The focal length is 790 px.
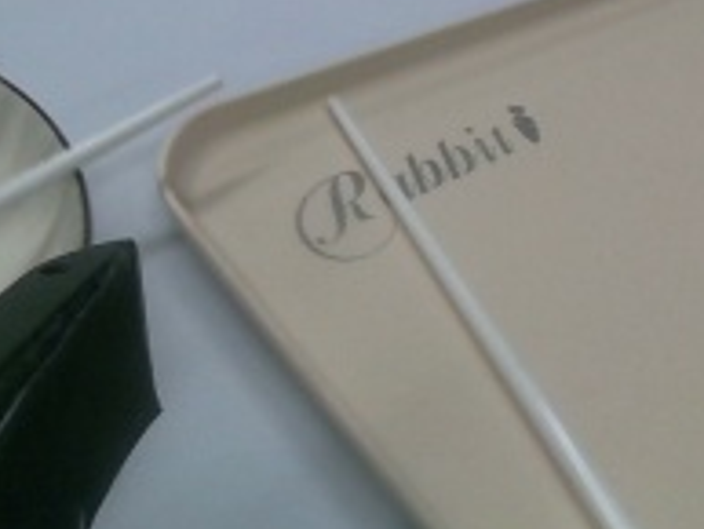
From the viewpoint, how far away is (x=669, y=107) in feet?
0.939

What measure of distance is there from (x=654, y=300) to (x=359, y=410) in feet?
0.309

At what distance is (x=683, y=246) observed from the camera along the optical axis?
0.239m

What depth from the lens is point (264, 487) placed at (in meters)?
0.179

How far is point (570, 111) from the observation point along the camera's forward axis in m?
0.277

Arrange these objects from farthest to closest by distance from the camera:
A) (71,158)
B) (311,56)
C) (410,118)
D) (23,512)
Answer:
(311,56) > (410,118) > (71,158) > (23,512)

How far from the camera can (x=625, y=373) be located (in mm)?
206

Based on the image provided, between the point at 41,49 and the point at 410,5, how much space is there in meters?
0.140

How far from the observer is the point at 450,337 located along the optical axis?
0.208 meters

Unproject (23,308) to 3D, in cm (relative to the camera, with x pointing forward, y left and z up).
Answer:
(7.9, 3.2, -0.4)

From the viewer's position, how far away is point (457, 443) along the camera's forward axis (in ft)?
0.619

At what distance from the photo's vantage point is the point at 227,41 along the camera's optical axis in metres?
0.286

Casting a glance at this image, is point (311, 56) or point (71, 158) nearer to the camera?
point (71, 158)

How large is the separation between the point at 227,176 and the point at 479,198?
77mm

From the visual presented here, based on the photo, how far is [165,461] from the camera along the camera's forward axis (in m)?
0.181

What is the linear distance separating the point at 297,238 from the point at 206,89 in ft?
0.237

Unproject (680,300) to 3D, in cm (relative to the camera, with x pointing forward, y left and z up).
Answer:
(22.4, -9.5, -1.1)

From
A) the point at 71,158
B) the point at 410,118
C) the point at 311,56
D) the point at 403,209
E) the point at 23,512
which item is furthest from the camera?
the point at 311,56

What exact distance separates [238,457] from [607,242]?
127 millimetres

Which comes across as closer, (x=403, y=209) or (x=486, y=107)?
(x=403, y=209)

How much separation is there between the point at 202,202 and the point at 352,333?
0.061m

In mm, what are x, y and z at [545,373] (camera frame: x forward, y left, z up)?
(204, -50, -28)
